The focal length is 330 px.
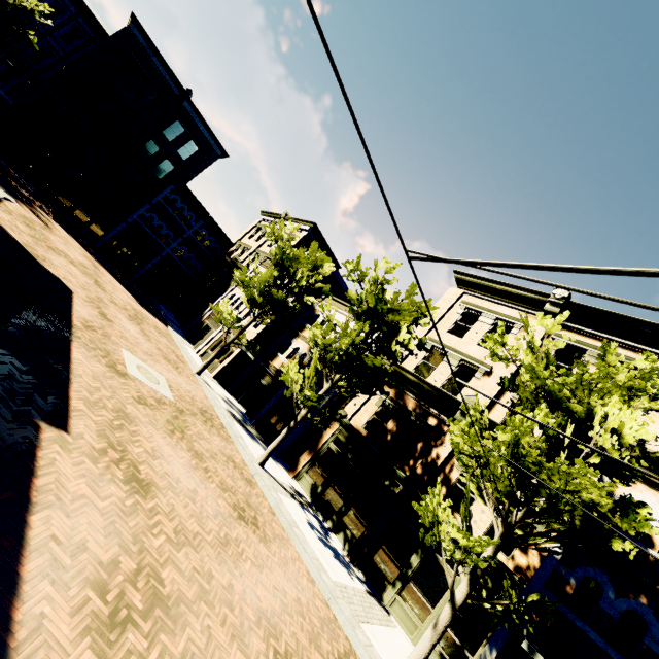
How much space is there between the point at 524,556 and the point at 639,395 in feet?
22.9

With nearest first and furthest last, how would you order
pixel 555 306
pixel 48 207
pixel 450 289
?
pixel 555 306, pixel 450 289, pixel 48 207

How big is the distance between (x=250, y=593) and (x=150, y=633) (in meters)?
2.78

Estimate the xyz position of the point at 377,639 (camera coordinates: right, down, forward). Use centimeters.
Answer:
(132, 855, 908)

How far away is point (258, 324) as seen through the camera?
926 inches

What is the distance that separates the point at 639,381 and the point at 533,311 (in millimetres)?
7750

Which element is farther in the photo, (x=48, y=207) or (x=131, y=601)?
(x=48, y=207)

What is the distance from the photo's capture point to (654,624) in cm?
857

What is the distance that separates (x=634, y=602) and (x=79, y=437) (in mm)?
14311

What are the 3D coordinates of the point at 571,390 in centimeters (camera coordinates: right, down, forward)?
(625, 158, 849)

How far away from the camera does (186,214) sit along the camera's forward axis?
32.8 meters

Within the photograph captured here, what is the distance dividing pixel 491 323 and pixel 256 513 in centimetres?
1412

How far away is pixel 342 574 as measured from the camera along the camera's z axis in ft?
36.5

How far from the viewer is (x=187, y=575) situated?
552 centimetres

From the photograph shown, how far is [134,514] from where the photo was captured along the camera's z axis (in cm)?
567

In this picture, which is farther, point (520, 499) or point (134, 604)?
point (520, 499)

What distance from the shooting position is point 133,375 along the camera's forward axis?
36.0 feet

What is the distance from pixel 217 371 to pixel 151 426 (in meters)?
13.2

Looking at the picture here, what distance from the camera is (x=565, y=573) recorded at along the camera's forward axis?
9.88 m

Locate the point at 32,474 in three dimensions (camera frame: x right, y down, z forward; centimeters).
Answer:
(-422, 205, 468)

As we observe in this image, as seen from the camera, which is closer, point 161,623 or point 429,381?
point 161,623

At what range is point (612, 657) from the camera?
28.1 ft

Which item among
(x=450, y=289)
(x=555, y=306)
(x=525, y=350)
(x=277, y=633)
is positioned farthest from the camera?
(x=450, y=289)
